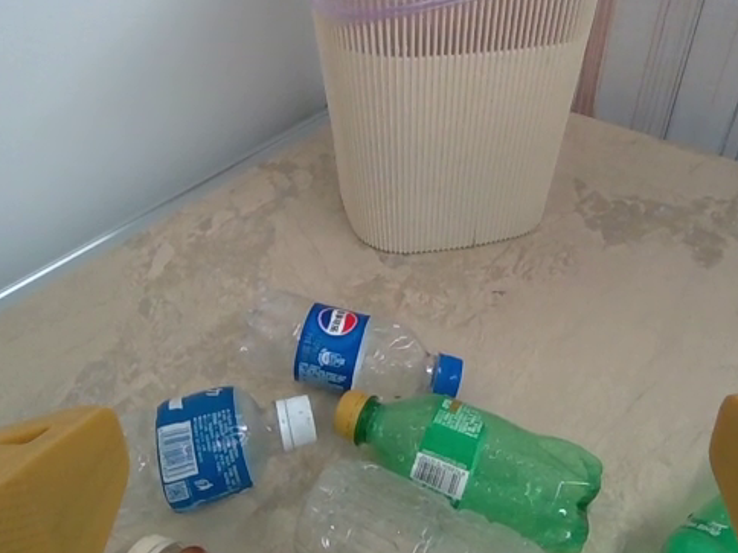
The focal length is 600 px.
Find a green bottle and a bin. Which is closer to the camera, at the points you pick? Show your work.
Green bottle: at (532, 483), depth ≈ 32.8 cm
Bin: at (455, 6), depth ≈ 41.0 cm
Compare the depths: 32.8 < 41.0
Answer: green bottle
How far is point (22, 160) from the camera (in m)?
0.57
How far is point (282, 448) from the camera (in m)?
0.36
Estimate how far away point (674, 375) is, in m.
0.45
